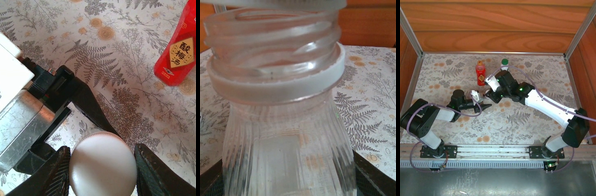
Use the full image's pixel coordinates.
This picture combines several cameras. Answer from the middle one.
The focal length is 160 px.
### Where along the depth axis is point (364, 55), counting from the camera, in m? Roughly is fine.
Somewhere near 0.53 metres.

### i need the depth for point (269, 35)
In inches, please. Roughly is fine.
9 inches, roughly.

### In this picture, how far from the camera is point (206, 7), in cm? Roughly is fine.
63 centimetres.

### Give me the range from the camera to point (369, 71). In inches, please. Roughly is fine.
Estimated at 17 inches.

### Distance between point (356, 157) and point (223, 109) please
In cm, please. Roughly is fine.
Straight line: 30 centimetres.

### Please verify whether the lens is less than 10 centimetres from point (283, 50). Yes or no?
No

